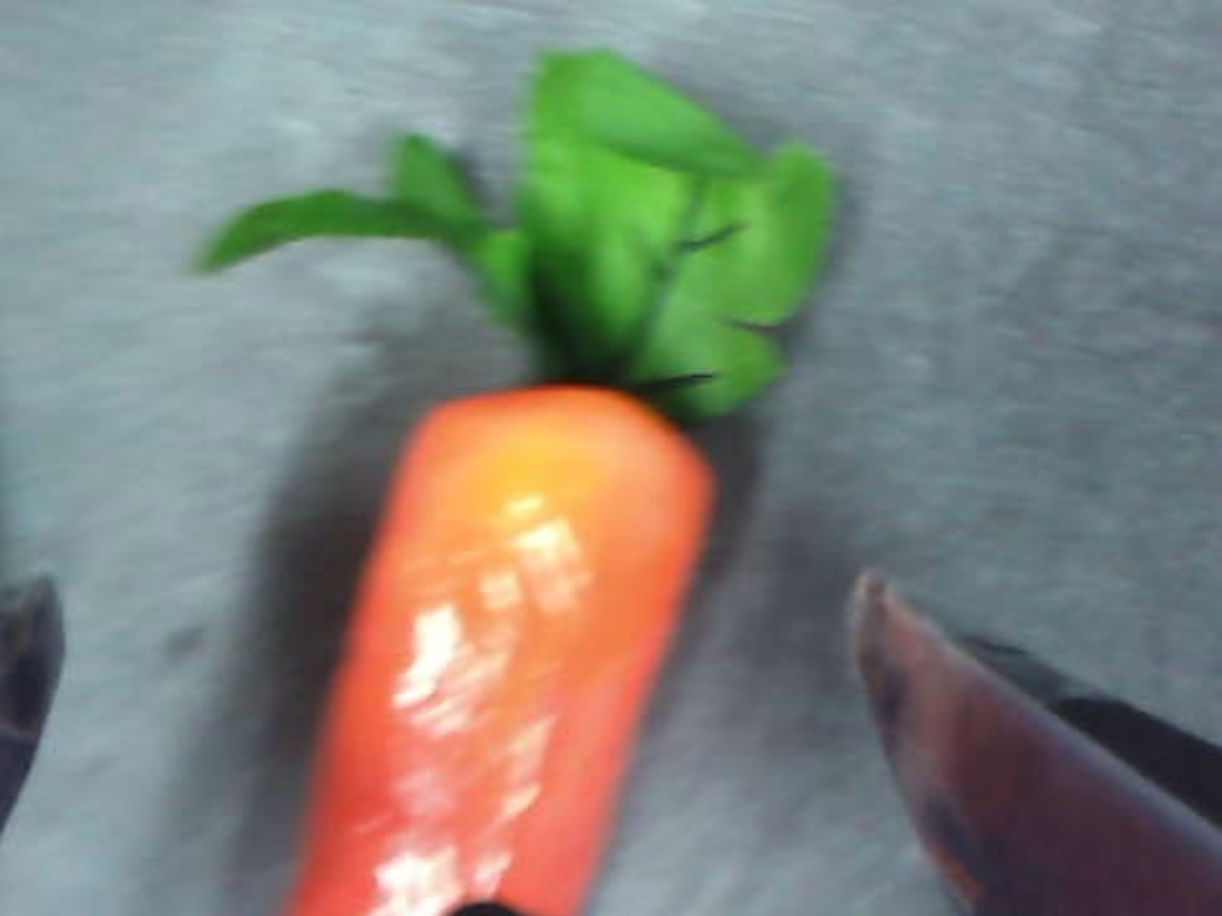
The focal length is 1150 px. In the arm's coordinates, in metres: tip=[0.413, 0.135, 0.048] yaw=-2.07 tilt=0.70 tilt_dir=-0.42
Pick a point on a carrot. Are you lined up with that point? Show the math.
Carrot: pixel (552, 503)
Where the gripper would land if lowered vertically: (466, 606)
Gap right in the picture ≈ 0.010 m
Gap up in the picture ≈ 0.010 m
Picture right, in the arm's axes = (cos(yaw), sin(yaw)) = (cos(-2.07), sin(-2.07)) = (-0.479, -0.878)
Picture up, in the arm's axes = (-sin(yaw), cos(yaw)) = (0.878, -0.479)
Move = gap right * picture right + gap up * picture up = 0.010 * (-0.479, -0.878) + 0.010 * (0.878, -0.479) = (0.004, -0.014) m
Target = tip + move = (0.413, 0.135) + (0.004, -0.014) = (0.417, 0.121) m
Distance to move = sqrt(0.004^2 + (-0.014)^2) = 0.015 m
Lined up (within 0.02 m)? 0.015 < 0.02, so yes
